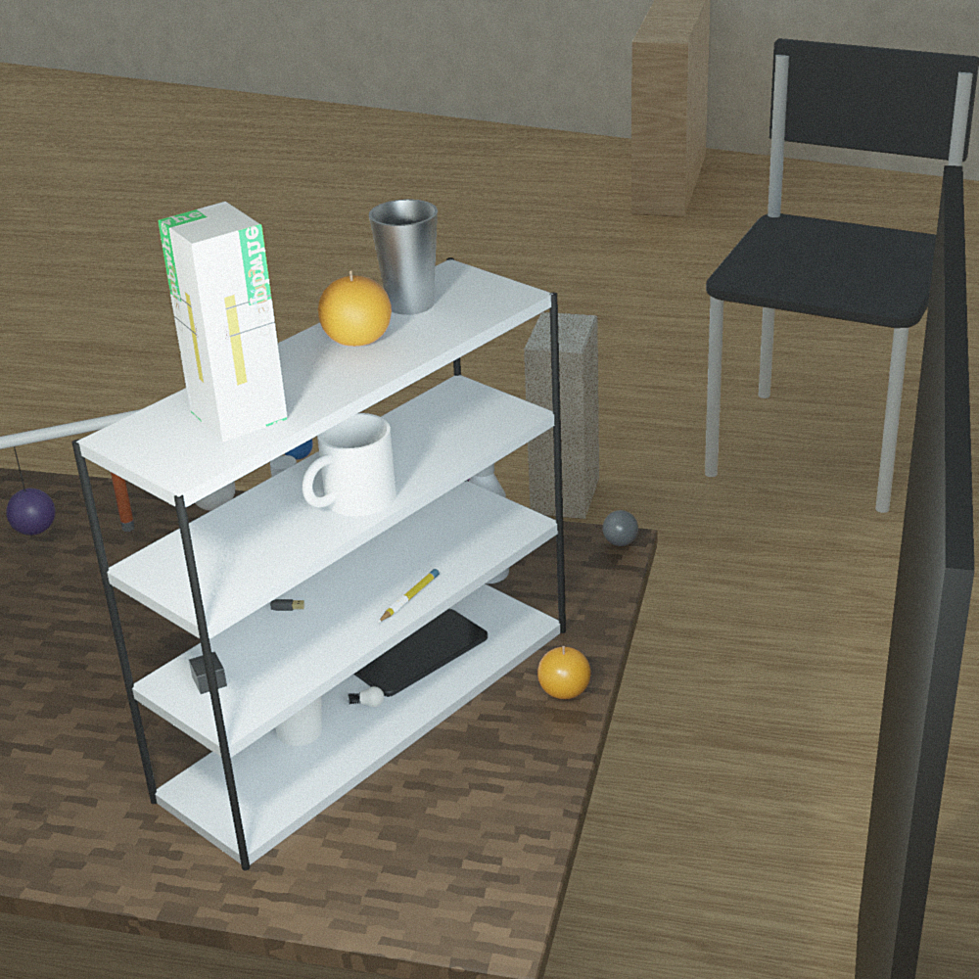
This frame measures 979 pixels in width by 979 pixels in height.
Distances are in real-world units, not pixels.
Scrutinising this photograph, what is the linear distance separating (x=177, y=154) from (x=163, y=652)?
374.5 cm

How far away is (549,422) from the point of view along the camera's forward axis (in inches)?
68.35

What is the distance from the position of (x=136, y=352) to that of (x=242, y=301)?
9.235ft

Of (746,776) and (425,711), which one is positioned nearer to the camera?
(425,711)

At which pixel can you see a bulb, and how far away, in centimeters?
[367,697], 176.7 centimeters

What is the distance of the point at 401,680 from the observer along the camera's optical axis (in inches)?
71.01

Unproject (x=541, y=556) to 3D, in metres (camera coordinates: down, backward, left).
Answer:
(0.087, -2.038, -0.068)

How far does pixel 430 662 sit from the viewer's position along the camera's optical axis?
1.830 meters

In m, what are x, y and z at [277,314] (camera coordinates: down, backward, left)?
(-0.472, -4.250, 0.573)

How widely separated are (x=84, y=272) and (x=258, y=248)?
3350 millimetres

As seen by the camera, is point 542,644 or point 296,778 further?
point 542,644

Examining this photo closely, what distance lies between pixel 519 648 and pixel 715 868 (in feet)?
2.681

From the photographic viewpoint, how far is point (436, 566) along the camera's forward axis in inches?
69.09

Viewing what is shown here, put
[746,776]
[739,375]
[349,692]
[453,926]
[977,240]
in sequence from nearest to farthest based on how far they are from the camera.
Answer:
[453,926] < [349,692] < [746,776] < [739,375] < [977,240]

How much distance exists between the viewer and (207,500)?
1936 mm

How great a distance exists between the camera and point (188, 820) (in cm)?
164.6

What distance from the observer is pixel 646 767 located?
2.690 meters

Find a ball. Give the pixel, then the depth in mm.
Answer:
(620, 528), 2020 mm

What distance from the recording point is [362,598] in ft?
5.610
